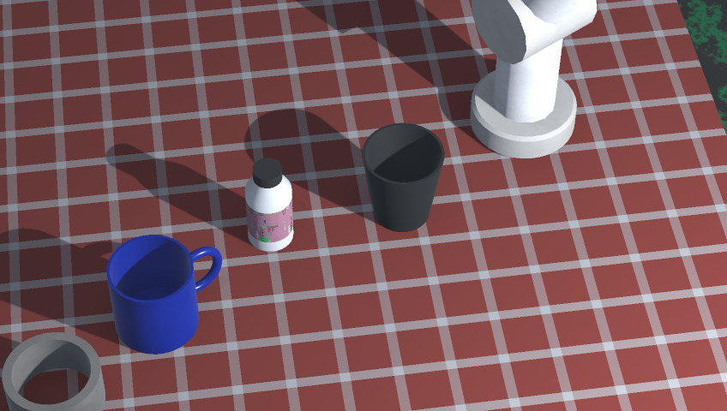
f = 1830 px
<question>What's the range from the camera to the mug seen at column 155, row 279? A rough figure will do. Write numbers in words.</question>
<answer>one hundred eighty-seven centimetres</answer>
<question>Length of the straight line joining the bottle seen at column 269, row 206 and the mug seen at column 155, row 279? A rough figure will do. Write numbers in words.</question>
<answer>fourteen centimetres</answer>
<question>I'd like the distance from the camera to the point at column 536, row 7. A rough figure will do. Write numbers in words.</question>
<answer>one hundred eighty-four centimetres</answer>
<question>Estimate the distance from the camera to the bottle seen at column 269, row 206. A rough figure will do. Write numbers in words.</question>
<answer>one hundred eighty-six centimetres</answer>
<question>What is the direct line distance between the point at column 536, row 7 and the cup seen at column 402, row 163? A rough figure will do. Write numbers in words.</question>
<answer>twenty-three centimetres</answer>
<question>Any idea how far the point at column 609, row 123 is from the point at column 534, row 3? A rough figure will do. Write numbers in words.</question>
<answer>twenty-five centimetres</answer>
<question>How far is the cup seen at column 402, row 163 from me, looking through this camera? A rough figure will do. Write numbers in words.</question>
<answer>one hundred ninety-four centimetres</answer>
